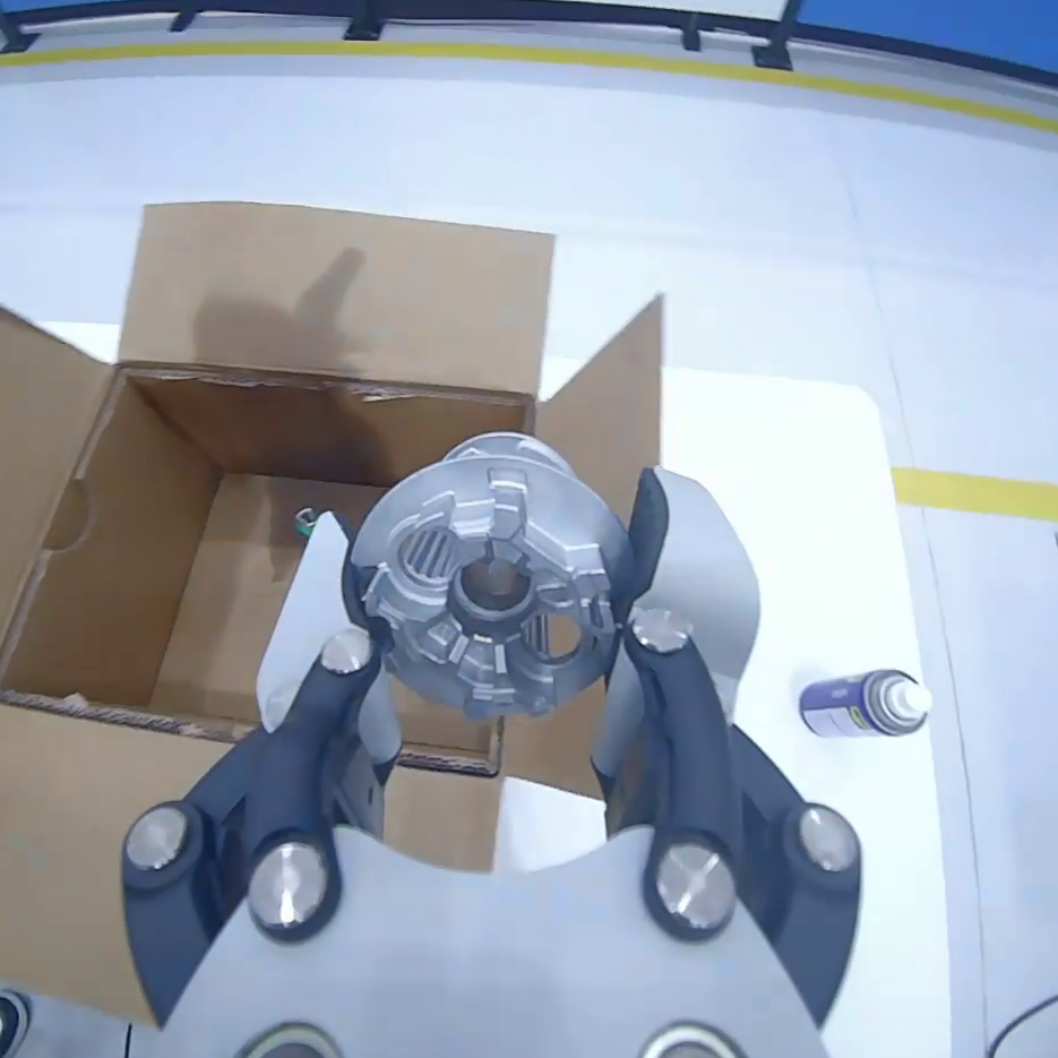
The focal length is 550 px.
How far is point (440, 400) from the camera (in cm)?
37.6
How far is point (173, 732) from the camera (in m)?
0.288
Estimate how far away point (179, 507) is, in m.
0.447
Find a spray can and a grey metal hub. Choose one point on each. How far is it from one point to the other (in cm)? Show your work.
Spray can: pixel (854, 700), depth ≈ 38.5 cm
Grey metal hub: pixel (490, 599), depth ≈ 11.1 cm
Difference in the image plane ≈ 27.4 cm
Depth difference = 38.5 − 11.1 = 27.4 cm
Total distance = √(difference in the image plane² + depth difference²) = √(27.4² + 27.4²) = 38.7 cm
